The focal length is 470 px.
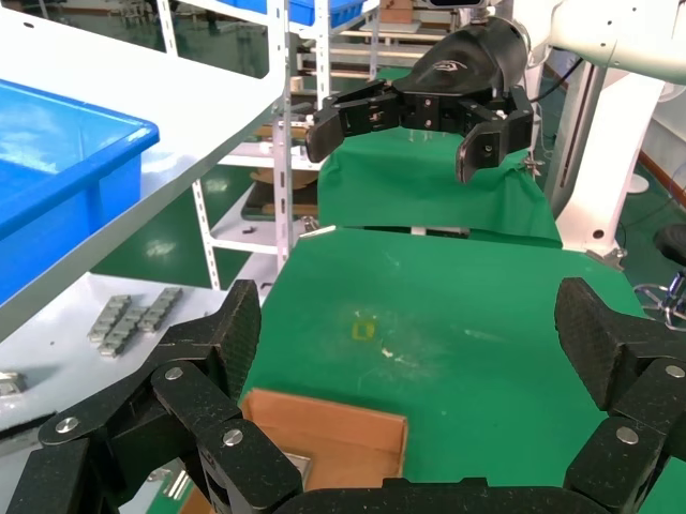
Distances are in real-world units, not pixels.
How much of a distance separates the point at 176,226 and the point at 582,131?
6.633 feet

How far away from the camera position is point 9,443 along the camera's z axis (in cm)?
63.5

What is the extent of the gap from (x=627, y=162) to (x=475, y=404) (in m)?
1.488

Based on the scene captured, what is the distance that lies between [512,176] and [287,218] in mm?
745

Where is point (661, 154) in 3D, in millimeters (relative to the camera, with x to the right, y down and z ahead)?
(2206, -709, 3067)

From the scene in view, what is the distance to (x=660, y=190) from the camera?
9.957 ft

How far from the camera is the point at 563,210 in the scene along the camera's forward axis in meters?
1.839

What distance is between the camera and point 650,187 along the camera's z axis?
10.052 feet

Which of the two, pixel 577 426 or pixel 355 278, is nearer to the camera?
pixel 577 426

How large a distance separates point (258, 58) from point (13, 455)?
4.406 meters

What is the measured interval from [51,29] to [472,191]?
1006mm

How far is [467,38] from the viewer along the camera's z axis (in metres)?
0.365

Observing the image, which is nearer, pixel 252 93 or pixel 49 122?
pixel 49 122

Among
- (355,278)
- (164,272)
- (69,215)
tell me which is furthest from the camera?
(164,272)

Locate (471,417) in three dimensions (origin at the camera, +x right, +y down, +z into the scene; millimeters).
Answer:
(155, 193, 549)

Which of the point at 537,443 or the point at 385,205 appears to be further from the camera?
the point at 385,205

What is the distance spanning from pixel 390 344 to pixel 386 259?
20.8 centimetres

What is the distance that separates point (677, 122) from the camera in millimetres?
2913

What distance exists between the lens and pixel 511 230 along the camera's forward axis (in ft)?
4.292

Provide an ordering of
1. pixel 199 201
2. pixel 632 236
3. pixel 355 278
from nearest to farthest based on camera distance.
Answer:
pixel 355 278 → pixel 199 201 → pixel 632 236

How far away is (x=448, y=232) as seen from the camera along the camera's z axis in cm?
139.7

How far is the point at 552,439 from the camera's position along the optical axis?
52.3 cm

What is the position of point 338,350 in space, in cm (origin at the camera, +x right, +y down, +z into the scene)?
(-0.5, 12.8, 63.9)
